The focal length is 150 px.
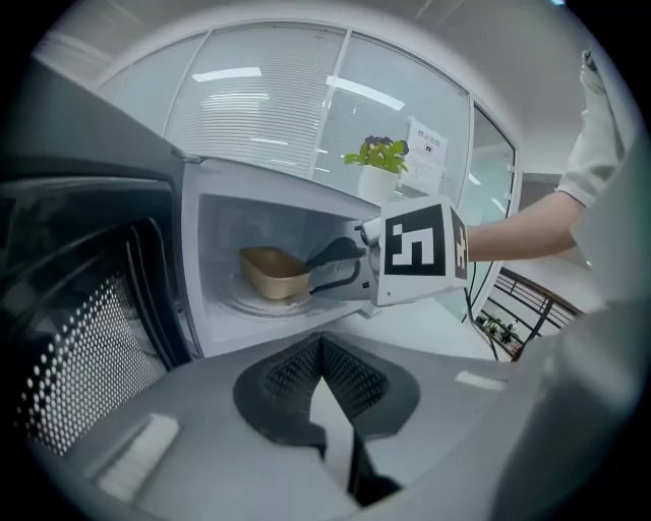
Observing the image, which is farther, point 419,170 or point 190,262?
point 419,170

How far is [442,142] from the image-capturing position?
0.744 meters

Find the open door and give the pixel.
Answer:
(92,304)

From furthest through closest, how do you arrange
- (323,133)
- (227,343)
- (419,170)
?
(419,170)
(323,133)
(227,343)

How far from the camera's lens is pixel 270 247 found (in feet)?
1.277

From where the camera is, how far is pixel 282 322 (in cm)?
22.3

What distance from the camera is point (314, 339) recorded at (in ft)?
0.311

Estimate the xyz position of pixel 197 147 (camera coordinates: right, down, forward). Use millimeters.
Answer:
(-749, -669, 639)

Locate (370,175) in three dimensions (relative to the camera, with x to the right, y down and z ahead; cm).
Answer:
(8.6, -15.0, 25.0)

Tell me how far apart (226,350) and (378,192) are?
34.7 cm

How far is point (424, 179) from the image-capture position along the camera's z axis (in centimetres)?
82.4

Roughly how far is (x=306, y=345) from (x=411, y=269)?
9.1cm

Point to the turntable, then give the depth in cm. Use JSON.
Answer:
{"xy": [254, 302], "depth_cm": 24.6}

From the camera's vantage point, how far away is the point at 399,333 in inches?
12.54

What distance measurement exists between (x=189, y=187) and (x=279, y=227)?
339 millimetres

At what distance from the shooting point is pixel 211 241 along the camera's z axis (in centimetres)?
32.8

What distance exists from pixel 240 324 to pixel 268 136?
92.2 cm

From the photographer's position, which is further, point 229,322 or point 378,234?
point 229,322

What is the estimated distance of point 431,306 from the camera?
47.1 cm
